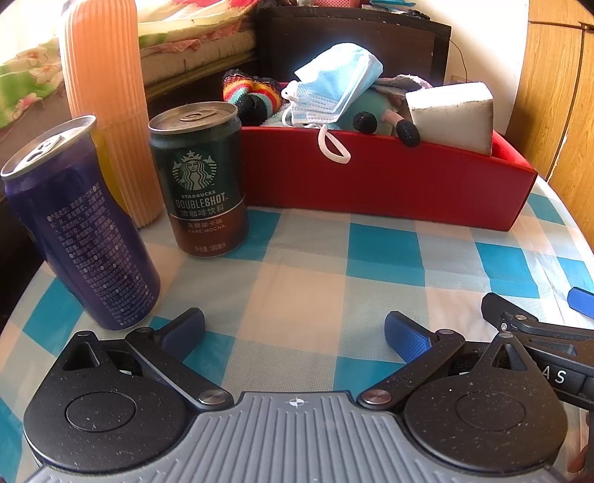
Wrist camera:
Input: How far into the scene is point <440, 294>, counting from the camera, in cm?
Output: roughly 16.4 cm
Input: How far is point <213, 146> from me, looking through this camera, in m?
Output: roughly 0.132 m
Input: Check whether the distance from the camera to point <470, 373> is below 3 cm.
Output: no
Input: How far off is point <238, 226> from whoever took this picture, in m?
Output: roughly 0.180 m
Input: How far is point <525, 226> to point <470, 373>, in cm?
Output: roughly 24.7 cm
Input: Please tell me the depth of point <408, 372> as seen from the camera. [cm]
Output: roughly 6.9 cm
